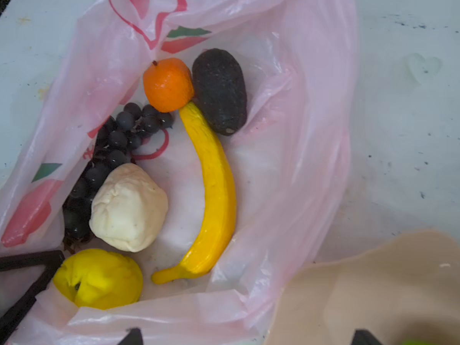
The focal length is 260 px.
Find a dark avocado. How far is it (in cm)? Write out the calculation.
Position in the image: (220, 97)
Edge pixels: (194, 94), (245, 90)
Size in pixels = √((245 − 194)² + (94 − 90)²) = 51 px
True size ≈ 5.2 cm
Distance = focal length × true size ÷ size in pixels = 260 × 5.2 ÷ 51 = 26.5 cm
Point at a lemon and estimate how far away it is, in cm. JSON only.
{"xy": [97, 277], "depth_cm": 21.4}
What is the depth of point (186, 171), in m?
0.29
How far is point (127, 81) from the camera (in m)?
0.19
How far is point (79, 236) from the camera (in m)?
0.26
